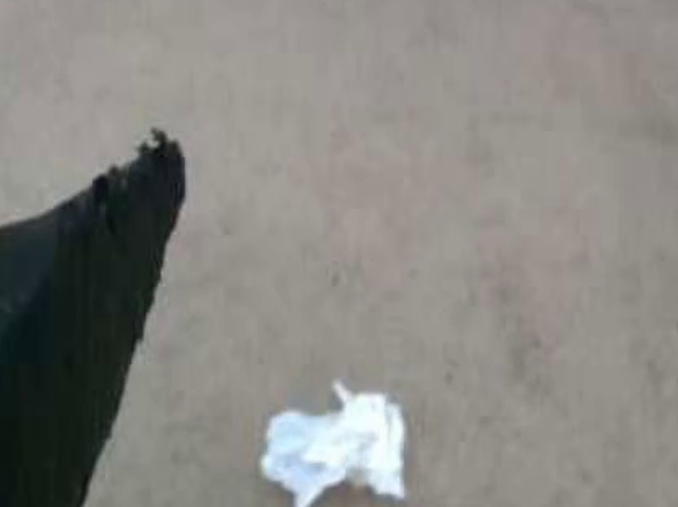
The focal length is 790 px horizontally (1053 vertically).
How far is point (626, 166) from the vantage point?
0.95 m

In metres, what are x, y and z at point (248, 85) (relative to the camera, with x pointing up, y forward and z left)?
(0.168, 1.052, 0.113)

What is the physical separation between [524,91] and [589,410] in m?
0.51

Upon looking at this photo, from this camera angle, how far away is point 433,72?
43.75 inches

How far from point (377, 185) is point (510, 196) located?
5.96 inches

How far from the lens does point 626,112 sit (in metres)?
1.05

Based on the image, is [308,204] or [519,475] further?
[308,204]

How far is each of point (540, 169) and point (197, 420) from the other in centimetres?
48.7

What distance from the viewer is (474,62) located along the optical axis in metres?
1.14

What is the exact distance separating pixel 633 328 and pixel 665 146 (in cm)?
33.3

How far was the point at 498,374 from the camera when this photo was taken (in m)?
0.69

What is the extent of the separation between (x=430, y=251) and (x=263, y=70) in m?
0.38

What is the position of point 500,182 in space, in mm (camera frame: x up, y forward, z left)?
(63, 907, -190)

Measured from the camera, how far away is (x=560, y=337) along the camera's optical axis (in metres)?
0.72

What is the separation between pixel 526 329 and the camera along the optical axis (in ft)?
2.40

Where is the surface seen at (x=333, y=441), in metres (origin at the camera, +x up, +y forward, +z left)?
(-0.103, 0.598, 0.001)

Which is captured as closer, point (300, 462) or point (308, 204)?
point (300, 462)

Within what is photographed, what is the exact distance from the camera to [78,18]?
117.4cm

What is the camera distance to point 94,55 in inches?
43.02

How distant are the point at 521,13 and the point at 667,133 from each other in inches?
14.29
